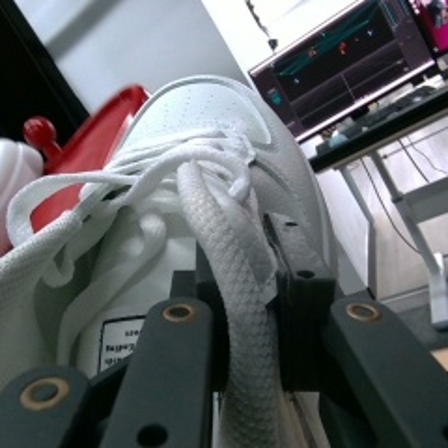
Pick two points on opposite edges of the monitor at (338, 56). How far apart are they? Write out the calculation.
Physical span ≈ 34.2 cm
Edge pixels: (321, 26), (366, 104)
Span in the image = √((366 - 321)² + (104 - 26)²) = 90 px
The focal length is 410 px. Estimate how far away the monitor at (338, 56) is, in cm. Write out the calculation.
Distance from the camera = focal length × physical span / span in the image = 410 × 34.2 / 90 = 155.8 cm
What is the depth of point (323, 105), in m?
1.618
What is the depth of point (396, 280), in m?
1.881
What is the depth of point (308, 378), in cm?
7.9
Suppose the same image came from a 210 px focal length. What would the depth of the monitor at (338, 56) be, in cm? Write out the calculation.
Distance from the camera = focal length × physical span / span in the image = 210 × 34.2 / 90 = 79.8 cm
